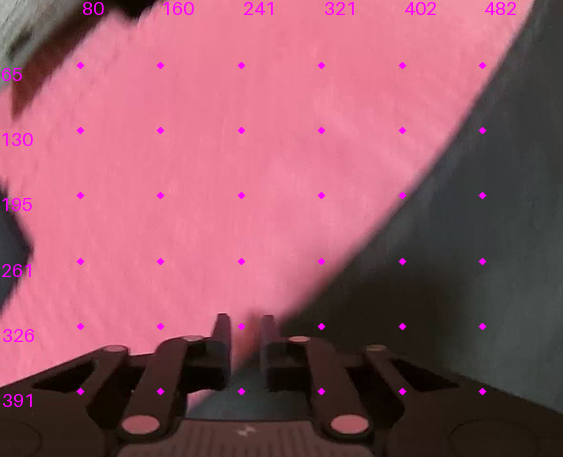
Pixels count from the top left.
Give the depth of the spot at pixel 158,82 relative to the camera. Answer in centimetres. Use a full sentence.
The distance between the lens and the spot at pixel 158,82 is 23.3 centimetres.
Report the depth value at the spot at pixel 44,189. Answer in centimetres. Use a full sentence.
The camera is separated from the spot at pixel 44,189 by 23.5 centimetres.
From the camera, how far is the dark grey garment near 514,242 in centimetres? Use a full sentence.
Seen from the camera, the dark grey garment near 514,242 lies at a depth of 15.3 centimetres.
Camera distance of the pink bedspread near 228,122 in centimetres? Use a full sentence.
In camera coordinates, the pink bedspread near 228,122 has a depth of 21.0 centimetres.
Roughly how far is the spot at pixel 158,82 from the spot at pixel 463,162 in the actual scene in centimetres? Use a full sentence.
The estimated distance from the spot at pixel 463,162 to the spot at pixel 158,82 is 21.0 centimetres.
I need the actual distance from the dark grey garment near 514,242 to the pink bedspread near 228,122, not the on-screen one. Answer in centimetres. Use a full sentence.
The pink bedspread near 228,122 lies at a distance from the dark grey garment near 514,242 of about 17.7 centimetres.
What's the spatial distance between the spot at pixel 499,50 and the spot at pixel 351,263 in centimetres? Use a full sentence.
The direct distance between the spot at pixel 499,50 and the spot at pixel 351,263 works out to 18.0 centimetres.
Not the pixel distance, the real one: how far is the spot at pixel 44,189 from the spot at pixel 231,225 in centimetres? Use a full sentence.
The spot at pixel 44,189 and the spot at pixel 231,225 are 16.8 centimetres apart.
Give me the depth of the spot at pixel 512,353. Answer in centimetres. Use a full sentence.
The z-distance from the camera to the spot at pixel 512,353 is 14.1 centimetres.
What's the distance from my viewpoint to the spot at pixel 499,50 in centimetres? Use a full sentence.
In camera coordinates, the spot at pixel 499,50 has a depth of 18.4 centimetres.
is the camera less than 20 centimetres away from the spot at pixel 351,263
Yes.
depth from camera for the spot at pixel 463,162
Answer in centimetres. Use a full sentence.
The depth at the spot at pixel 463,162 is 17.0 centimetres.
